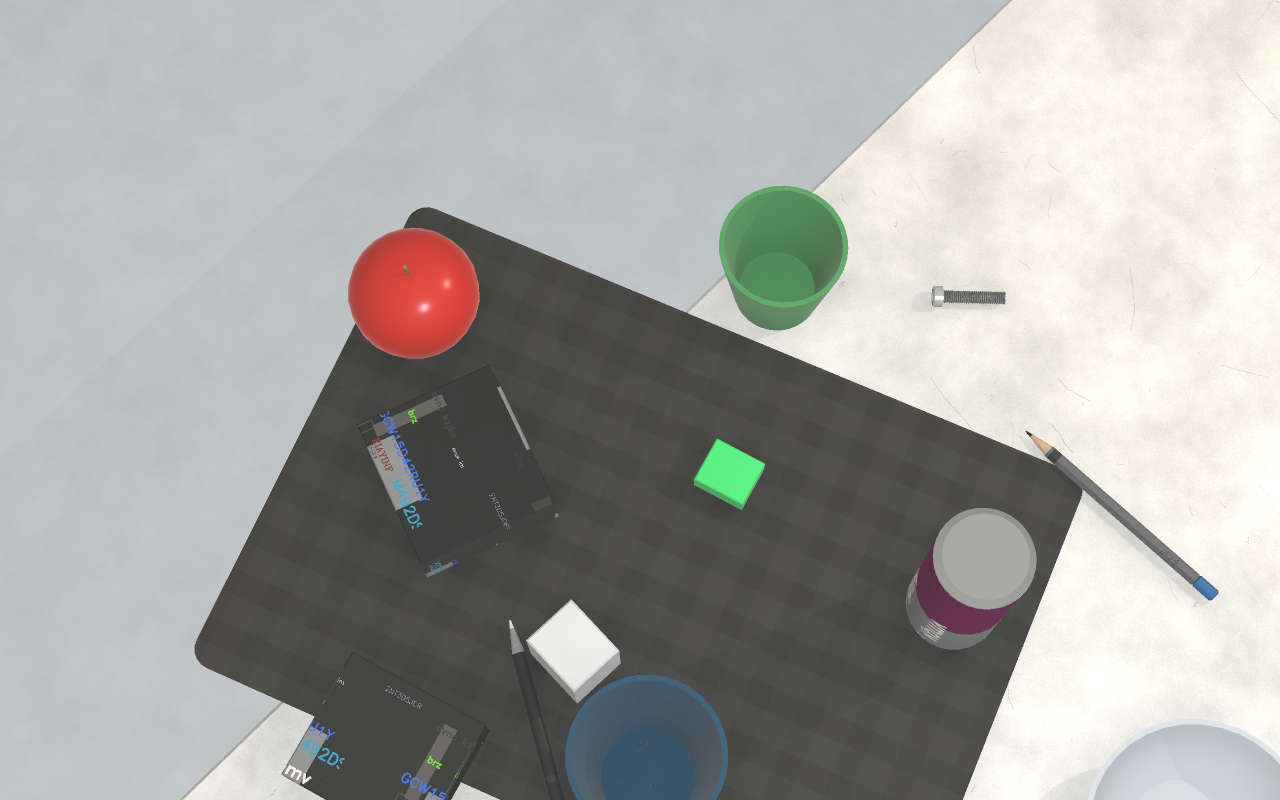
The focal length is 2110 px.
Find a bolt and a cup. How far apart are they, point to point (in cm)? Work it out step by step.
Bolt: at (966, 297), depth ≈ 125.0 cm
Cup: at (782, 254), depth ≈ 126.4 cm
Difference across the image ≈ 11.1 cm
Depth difference = 126.4 - 125.0 = 1.4 cm
Straight-line distance = √(difference across the image² + depth difference²) = √(11.1² + 1.4²) = 11.2 cm
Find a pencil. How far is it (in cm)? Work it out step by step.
Location: (1126, 519)
Edges: (1025, 431), (1214, 596)
Size in the image = √((1214 - 1025)² + (596 - 431)²) = 251 px
Actual size ≈ 14.2 cm
Depth = focal length × actual size / size in the image = 2110 × 14.2 / 251 = 119.4 cm
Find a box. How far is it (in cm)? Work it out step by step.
Location: (384, 740)
Edges: (317, 713), (455, 789)
Size in the image = √((455 - 317)² + (789 - 713)²) = 158 px
Actual size ≈ 8.8 cm
Depth = focal length × actual size / size in the image = 2110 × 8.8 / 158 = 117.5 cm
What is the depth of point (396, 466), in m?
1.195
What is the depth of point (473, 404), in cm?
120.5
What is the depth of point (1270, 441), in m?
1.233
